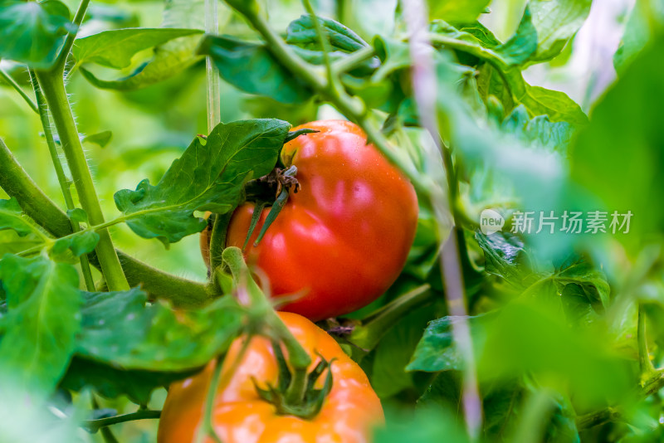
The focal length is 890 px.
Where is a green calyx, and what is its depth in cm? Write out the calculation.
Location: (297, 388)
Edge pixels: (256, 390), (331, 387)
Size in the image = √((331 - 256)² + (390 - 387)²) = 75 px
Real size ≈ 2.5 cm
Depth = focal length · real size / size in the image = 890 · 2.5 / 75 = 29.7 cm
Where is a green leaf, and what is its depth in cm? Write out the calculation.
Location: (202, 180)
Edge pixels: (131, 228), (287, 124)
Size in the image = √((287 - 131)² + (228 - 124)²) = 187 px
Real size ≈ 6.9 cm
Depth = focal length · real size / size in the image = 890 · 6.9 / 187 = 32.8 cm
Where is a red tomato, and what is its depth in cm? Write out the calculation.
Location: (333, 225)
Edge pixels: (301, 314), (364, 135)
Size in the image = √((364 - 301)² + (314 - 135)²) = 190 px
Real size ≈ 7.5 cm
Depth = focal length · real size / size in the image = 890 · 7.5 / 190 = 35.1 cm
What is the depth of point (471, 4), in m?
0.319
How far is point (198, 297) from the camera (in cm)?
36.5
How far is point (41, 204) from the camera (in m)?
0.347
